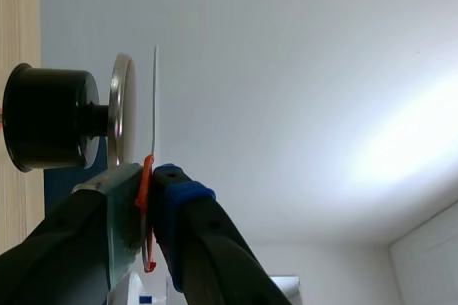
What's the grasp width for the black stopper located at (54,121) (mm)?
36 mm
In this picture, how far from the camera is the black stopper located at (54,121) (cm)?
13.7 cm
